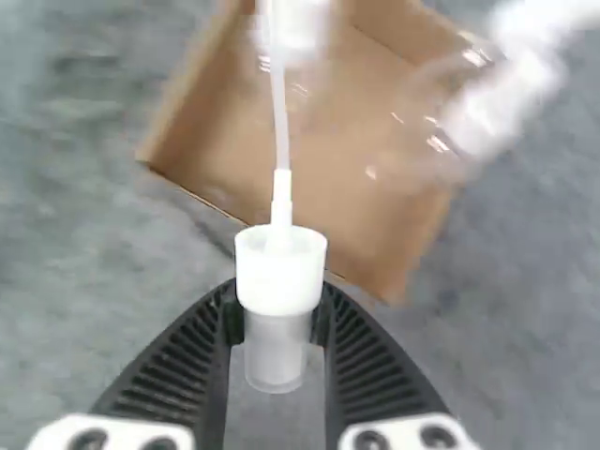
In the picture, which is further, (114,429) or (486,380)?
(486,380)

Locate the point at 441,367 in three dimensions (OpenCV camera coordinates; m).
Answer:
(0.087, 0.093, 0.279)

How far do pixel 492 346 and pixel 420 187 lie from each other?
0.116 m

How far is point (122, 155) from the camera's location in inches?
10.28

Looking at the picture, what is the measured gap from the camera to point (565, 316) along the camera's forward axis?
0.948 feet

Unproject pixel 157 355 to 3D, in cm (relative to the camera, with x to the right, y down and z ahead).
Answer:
(-3.4, 2.9, 9.6)

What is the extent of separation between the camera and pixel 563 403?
0.286 meters

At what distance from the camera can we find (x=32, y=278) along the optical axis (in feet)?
0.831

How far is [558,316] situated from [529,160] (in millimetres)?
108

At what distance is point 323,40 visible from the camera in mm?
274

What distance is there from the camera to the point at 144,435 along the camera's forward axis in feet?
0.240

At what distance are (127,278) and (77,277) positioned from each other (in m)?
0.029

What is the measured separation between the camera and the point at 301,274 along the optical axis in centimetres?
11.3

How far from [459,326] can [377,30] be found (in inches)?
7.84

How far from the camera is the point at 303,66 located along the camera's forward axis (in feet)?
0.898

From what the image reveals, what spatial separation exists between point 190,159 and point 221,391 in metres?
0.189

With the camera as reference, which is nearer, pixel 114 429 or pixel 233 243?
pixel 114 429

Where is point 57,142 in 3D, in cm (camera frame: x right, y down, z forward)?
(-15.2, -5.0, 25.7)

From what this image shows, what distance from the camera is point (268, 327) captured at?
0.118 metres

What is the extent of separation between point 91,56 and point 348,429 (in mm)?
270
